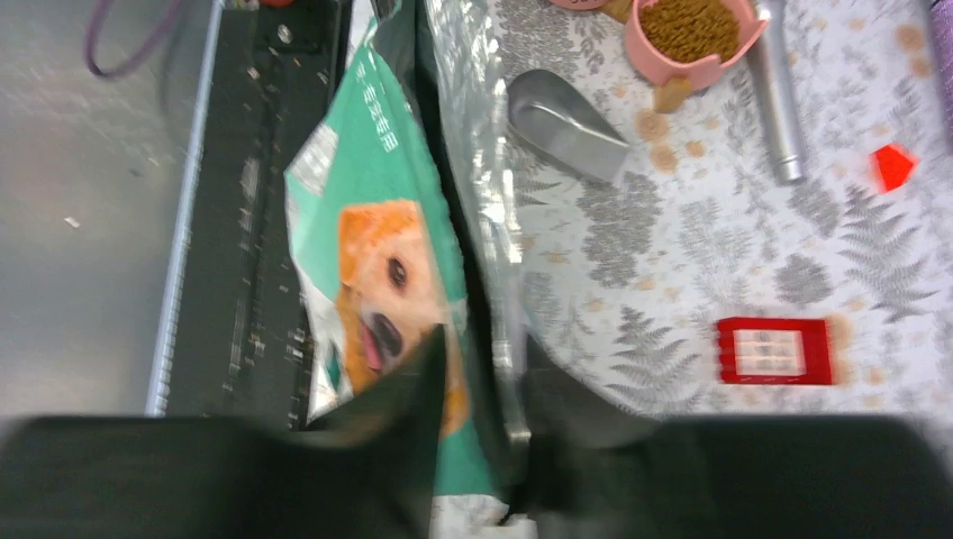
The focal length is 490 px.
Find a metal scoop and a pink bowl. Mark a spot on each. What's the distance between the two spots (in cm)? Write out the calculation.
Metal scoop: at (561, 126), depth ≈ 51.4 cm
Pink bowl: at (660, 70), depth ≈ 50.5 cm
Offset in the image plane ≈ 11.7 cm
Depth offset = 51.4 − 50.5 = 0.9 cm
Distance = √(offset in the image plane² + depth offset²) = √(11.7² + 0.9²) = 11.7 cm
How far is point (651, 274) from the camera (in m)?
0.498
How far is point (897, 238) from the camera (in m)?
0.526
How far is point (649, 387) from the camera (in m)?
0.474
